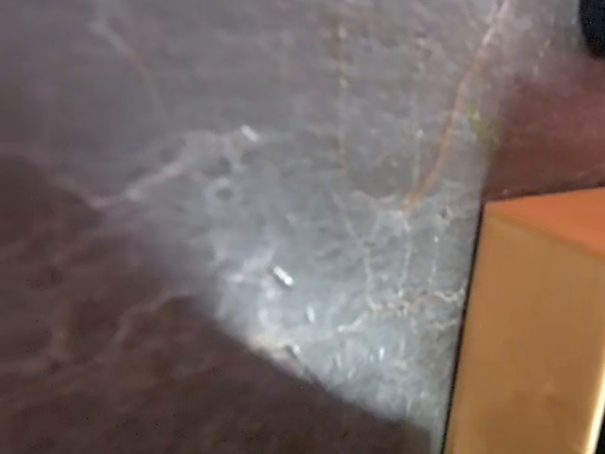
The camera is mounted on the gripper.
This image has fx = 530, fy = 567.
[INFO] the spot at pixel [552, 176] z distance from camera: 3.4 inches
[INFO] closer to viewer the spot at pixel [196, 139] vs the spot at pixel [465, 289]: The spot at pixel [196, 139]
[INFO] depth at the spot at pixel [260, 342]: 2.7 inches
[INFO] distance from camera to the spot at pixel [423, 155]: 2.8 inches
[INFO] d(the spot at pixel [465, 289], the spot at pixel [552, 176]): 1.0 inches
